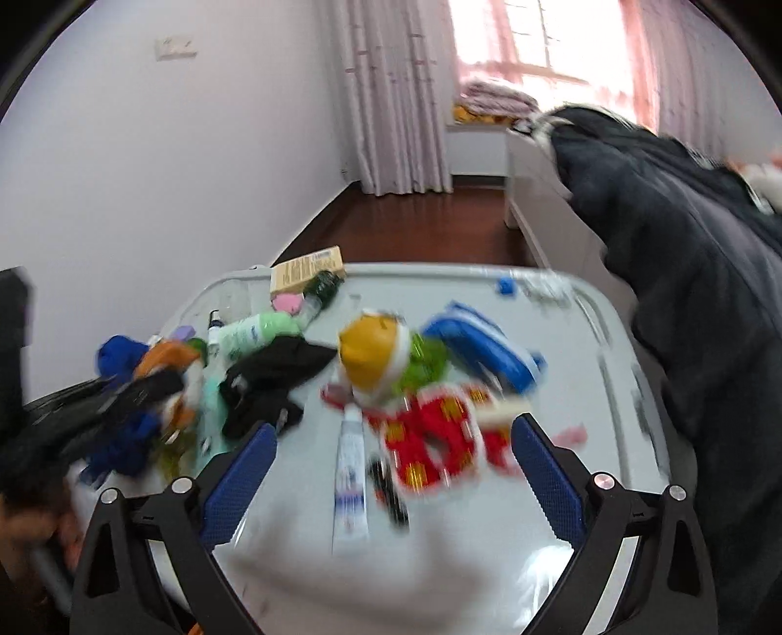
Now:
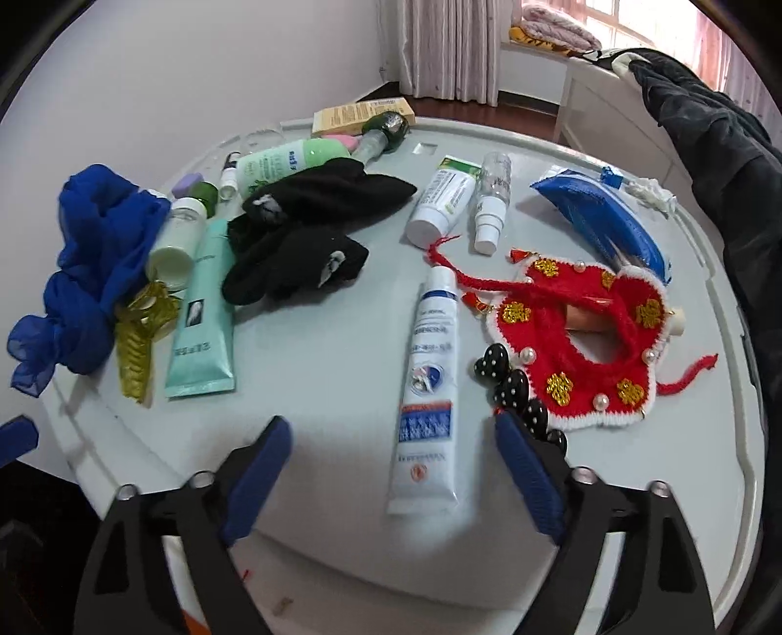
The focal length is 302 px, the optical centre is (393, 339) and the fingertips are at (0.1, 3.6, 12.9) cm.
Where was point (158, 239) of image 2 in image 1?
[174, 397]
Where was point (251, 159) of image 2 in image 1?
[227, 332]
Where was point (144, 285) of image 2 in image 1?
[169, 426]
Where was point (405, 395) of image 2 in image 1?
[337, 486]
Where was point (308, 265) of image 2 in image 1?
[269, 418]
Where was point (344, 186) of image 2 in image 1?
[285, 363]
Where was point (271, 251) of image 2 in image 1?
[247, 410]
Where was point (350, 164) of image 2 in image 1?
[289, 340]
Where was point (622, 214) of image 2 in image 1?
[486, 341]
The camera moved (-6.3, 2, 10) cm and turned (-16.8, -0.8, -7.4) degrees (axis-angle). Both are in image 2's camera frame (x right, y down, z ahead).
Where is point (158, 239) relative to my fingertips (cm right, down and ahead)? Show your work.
In image 1: (174, 397)
Lens distortion: too large to triangulate
Depth ≈ 14.3 cm
Right of the camera ≈ -15.3 cm
Down from the camera ≈ -6.5 cm
Offset = (right, down, depth) - fingertips = (-15.3, -6.5, 14.3) - (0.1, 3.6, 12.9) = (-15.4, -10.1, 1.4) cm
Between the fingers? no
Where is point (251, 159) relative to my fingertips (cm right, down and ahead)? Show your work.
In image 1: (227, 332)
Lens distortion: too large to triangulate
Depth ≈ 17.9 cm
Right of the camera ≈ -10.8 cm
Down from the camera ≈ -13.6 cm
Offset = (right, down, depth) - fingertips = (-10.8, -13.6, 17.9) - (0.1, 3.6, 12.9) = (-10.9, -17.2, 5.0) cm
Between the fingers? no
